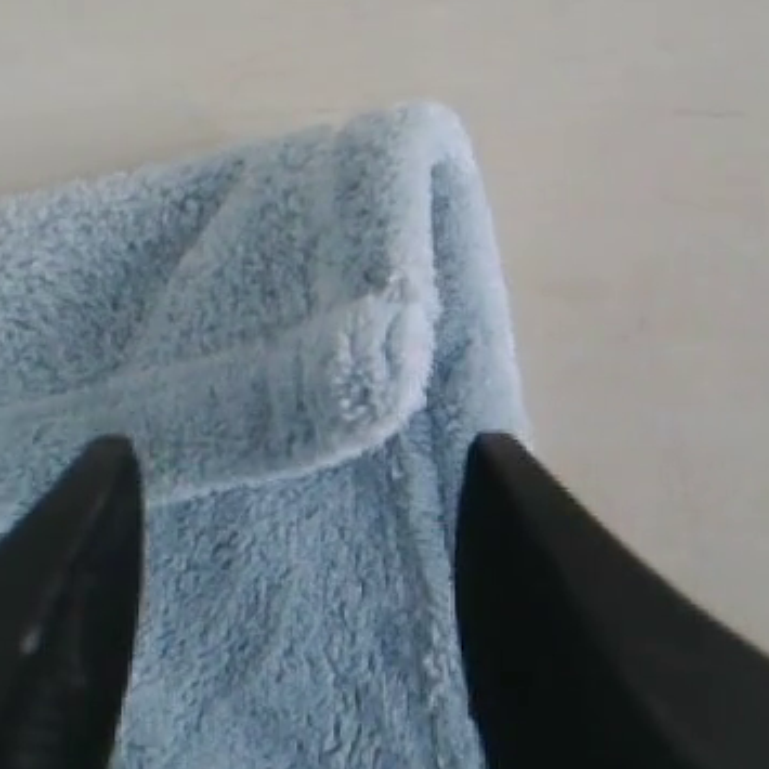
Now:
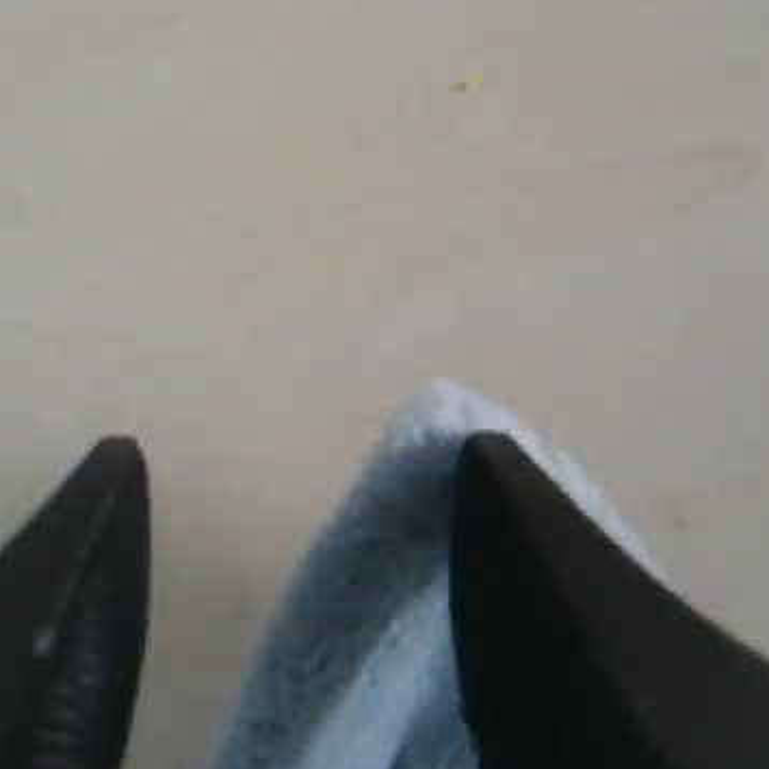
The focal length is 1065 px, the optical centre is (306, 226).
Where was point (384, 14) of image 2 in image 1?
out of view
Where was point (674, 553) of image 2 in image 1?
out of view
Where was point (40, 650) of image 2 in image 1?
on the gripper
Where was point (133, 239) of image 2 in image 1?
out of view
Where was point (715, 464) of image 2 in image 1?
out of view
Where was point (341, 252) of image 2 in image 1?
out of view
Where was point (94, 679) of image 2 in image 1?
on the gripper
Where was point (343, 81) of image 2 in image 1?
out of view
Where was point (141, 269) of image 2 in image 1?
out of view
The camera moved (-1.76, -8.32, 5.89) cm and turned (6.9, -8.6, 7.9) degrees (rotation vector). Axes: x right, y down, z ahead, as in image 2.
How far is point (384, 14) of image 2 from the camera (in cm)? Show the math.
Same point in image 1: out of view, so can't triangulate
Depth: about 19.1 cm
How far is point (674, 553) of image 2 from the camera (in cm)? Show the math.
Same point in image 1: out of view, so can't triangulate
Depth: about 15.2 cm
